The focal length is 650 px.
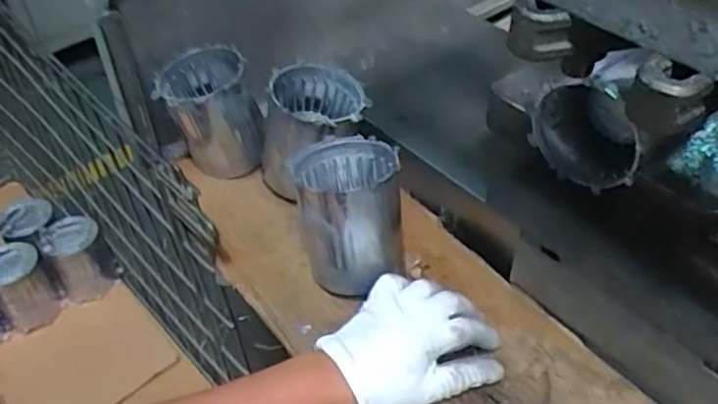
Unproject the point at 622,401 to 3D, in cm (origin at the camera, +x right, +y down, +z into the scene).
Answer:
(20.9, 15.8, 51.4)

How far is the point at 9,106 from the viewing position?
3.663 ft

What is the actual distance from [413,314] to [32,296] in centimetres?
71.8

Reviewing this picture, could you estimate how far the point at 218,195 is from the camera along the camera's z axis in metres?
0.705

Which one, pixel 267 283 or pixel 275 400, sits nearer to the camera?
pixel 275 400

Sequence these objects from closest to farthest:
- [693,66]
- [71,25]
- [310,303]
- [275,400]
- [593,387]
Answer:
[693,66] < [275,400] < [593,387] < [310,303] < [71,25]

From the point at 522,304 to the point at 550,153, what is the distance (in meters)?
0.142

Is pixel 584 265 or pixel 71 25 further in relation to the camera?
pixel 71 25

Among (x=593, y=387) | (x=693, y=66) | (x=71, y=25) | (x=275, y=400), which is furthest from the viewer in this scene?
(x=71, y=25)

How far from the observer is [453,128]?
687 mm

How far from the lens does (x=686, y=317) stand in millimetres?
469

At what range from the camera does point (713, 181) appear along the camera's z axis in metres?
0.490

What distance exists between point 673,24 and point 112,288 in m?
0.991

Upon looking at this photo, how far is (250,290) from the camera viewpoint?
58.5 cm

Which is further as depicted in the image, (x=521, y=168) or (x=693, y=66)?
(x=521, y=168)

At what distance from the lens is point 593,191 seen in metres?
0.513

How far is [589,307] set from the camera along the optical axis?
21.37 inches

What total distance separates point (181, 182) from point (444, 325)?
25.6 cm

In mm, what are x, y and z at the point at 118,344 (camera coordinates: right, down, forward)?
(-407, 241, 1093)

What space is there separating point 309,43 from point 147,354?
64.1cm

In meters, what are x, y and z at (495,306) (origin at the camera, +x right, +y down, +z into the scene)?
(0.124, 0.094, 0.584)

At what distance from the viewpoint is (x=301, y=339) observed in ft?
1.816

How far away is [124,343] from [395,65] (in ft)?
2.194
